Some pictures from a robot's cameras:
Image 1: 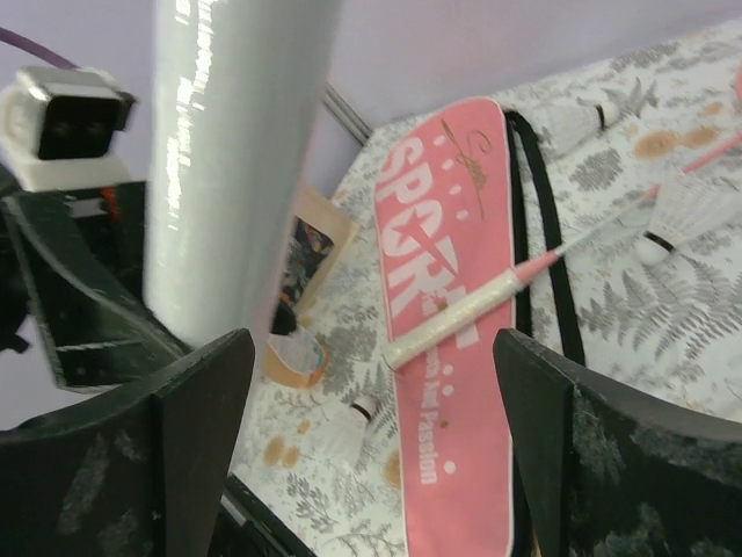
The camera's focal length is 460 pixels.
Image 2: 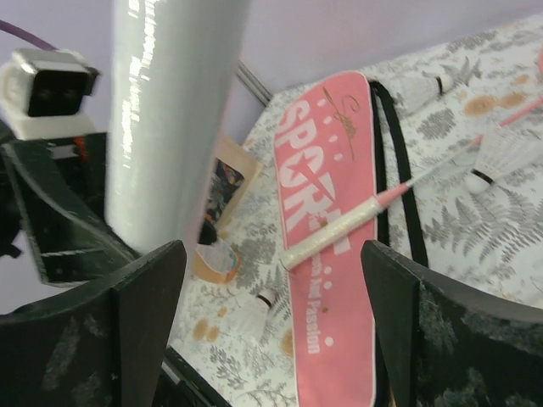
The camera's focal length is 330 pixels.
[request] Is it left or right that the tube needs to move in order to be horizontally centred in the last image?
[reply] right
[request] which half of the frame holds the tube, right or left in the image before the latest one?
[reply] left
